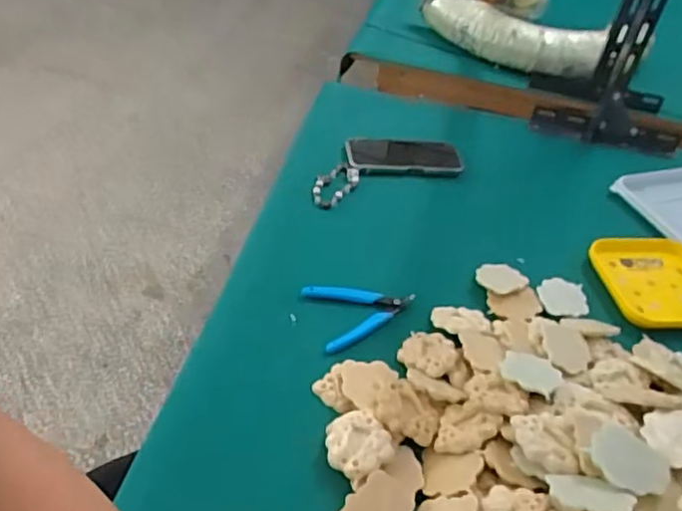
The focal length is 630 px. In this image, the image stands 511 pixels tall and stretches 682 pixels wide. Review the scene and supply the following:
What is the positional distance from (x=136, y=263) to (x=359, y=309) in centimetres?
123.7

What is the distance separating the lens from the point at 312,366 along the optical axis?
62.7cm

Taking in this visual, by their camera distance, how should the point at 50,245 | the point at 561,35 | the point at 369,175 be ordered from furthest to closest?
1. the point at 50,245
2. the point at 561,35
3. the point at 369,175

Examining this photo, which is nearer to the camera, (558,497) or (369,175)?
(558,497)

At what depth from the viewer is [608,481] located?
47.7 centimetres

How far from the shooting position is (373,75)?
4.063 ft

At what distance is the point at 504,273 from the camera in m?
0.752

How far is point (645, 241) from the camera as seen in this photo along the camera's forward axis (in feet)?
2.718

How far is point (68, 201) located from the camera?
1.927 metres

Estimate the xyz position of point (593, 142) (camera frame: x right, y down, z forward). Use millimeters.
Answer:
(406, -181, 1030)

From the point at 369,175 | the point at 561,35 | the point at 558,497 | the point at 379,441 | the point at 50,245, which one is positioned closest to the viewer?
the point at 558,497

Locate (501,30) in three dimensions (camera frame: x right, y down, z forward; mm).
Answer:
(307, -432, 1237)

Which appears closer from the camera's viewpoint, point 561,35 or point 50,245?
point 561,35

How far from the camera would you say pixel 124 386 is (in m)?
1.450

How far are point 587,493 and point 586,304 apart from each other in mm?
322

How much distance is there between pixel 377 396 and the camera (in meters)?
0.579

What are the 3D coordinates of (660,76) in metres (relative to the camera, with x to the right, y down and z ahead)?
(0.633, -0.355, 1.277)

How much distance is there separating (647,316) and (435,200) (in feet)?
0.988

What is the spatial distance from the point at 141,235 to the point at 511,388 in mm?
1488

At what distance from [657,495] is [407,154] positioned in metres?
0.587

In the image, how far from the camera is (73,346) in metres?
1.511

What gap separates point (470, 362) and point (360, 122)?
0.491m
